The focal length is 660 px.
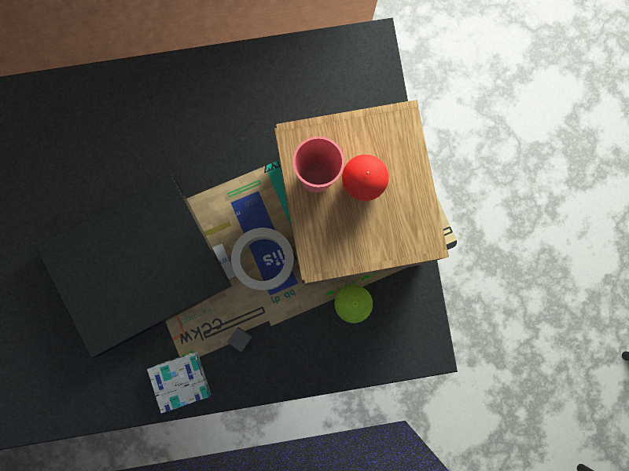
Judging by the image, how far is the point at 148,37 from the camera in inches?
55.17

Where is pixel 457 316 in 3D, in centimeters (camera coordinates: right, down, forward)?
(45.4, 25.8, 210.5)

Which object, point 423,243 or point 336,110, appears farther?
point 336,110

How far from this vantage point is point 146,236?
3.693 ft

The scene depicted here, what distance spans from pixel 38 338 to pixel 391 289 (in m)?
0.625

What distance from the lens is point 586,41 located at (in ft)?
7.221

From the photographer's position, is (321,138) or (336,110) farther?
(336,110)

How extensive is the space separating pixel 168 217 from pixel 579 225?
1496mm

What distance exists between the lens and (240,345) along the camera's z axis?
1135 millimetres

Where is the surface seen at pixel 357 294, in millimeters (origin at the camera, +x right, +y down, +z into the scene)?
(72, 100, 1120)

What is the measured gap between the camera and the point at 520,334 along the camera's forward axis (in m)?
2.104

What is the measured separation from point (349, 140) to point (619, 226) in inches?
58.80

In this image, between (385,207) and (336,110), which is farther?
(336,110)

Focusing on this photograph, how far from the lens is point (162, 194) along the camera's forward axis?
1133mm

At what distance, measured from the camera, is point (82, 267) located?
111.8 cm

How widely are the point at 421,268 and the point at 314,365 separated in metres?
0.255

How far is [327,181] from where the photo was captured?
97.1 cm

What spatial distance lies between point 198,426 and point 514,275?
1102 millimetres

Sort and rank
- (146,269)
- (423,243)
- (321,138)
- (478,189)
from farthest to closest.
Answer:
1. (478,189)
2. (146,269)
3. (423,243)
4. (321,138)

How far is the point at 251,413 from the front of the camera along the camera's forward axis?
2.062 meters

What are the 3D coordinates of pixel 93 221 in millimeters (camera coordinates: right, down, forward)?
(-374, -23, 1126)

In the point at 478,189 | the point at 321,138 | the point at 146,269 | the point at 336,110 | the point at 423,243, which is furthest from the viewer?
the point at 478,189

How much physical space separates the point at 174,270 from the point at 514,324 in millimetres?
1333
